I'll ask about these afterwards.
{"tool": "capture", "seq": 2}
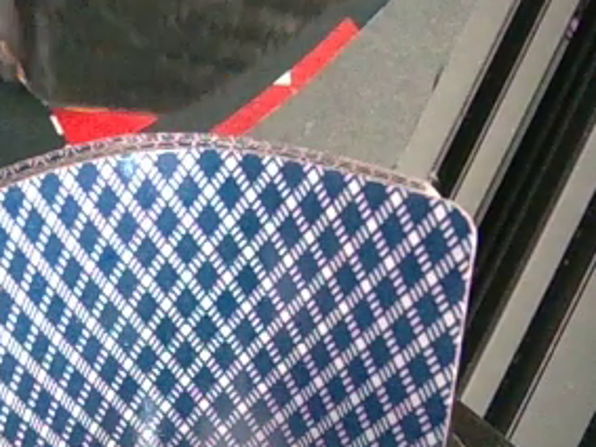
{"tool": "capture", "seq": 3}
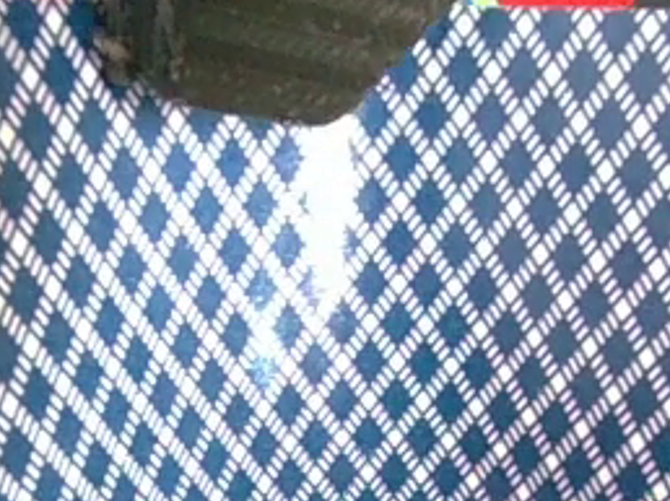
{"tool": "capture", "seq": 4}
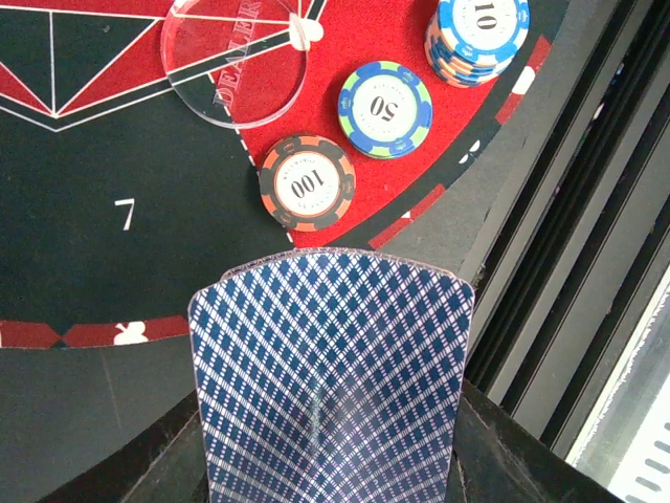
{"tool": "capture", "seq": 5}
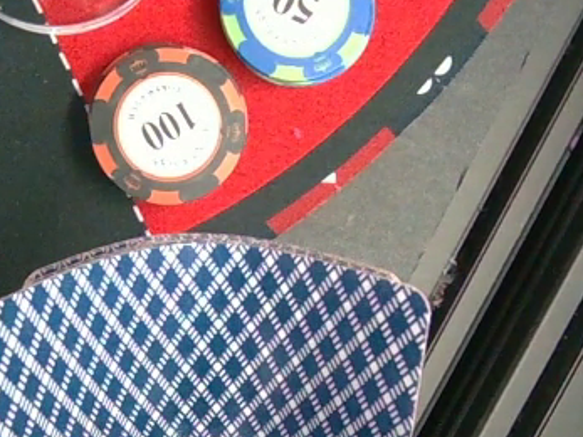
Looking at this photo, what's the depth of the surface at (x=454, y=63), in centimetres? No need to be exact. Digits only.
20
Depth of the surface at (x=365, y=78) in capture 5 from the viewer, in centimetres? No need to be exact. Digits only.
19
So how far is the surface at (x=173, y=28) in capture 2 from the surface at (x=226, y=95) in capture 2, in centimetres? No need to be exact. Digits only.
14
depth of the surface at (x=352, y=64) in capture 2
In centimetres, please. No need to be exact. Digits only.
21
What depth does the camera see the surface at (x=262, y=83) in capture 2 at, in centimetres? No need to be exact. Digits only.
20
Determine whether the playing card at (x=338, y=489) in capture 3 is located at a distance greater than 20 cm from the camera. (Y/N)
N.
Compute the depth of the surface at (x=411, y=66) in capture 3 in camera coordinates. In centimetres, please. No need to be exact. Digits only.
7
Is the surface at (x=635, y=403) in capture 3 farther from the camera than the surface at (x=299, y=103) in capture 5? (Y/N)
N.
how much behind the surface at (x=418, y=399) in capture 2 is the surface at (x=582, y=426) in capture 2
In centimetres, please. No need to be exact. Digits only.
16
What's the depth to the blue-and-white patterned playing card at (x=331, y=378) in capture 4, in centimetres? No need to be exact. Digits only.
8
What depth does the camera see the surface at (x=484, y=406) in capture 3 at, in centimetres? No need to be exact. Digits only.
7
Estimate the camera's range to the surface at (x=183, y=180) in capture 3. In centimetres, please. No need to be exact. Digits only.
7
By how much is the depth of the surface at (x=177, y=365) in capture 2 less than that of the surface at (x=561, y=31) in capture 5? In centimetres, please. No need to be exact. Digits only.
13
